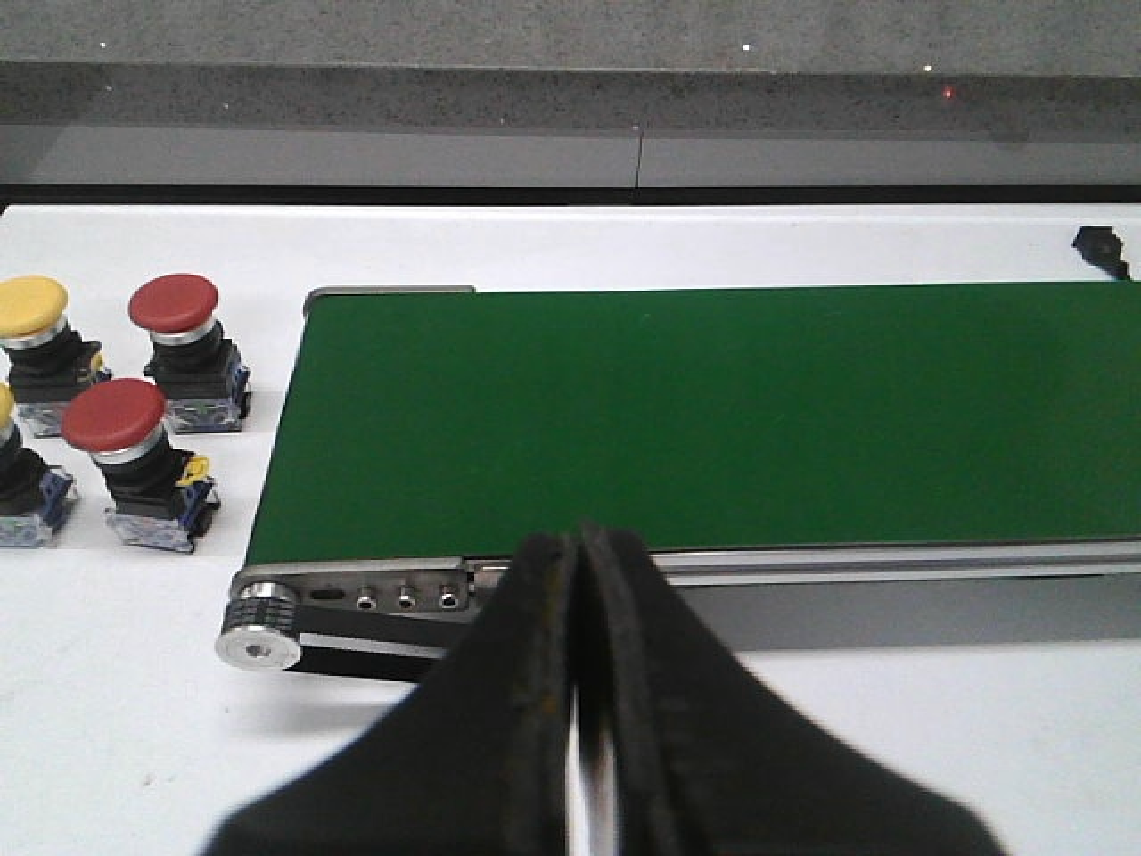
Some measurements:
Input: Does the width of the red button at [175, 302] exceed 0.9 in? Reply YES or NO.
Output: YES
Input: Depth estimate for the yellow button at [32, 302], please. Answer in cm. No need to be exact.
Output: 39 cm
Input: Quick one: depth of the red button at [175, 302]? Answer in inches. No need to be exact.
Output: 15 in
